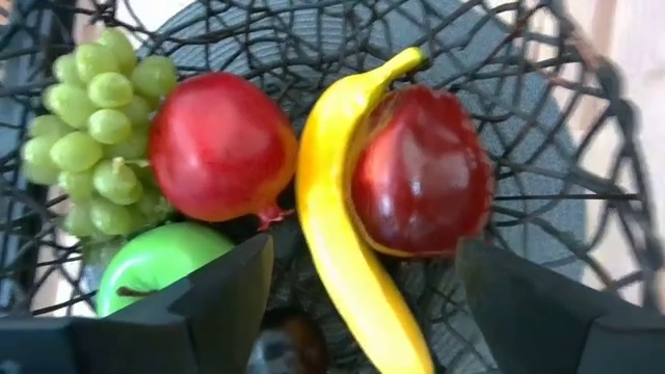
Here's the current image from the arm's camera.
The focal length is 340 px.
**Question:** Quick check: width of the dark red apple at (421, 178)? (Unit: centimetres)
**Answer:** approx. 6.7 centimetres

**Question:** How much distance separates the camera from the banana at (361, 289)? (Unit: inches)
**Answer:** approx. 7.1 inches

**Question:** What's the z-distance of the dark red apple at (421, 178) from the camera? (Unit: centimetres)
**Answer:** approx. 15.1 centimetres

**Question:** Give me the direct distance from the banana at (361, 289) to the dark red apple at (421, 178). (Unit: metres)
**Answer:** approx. 0.070 metres

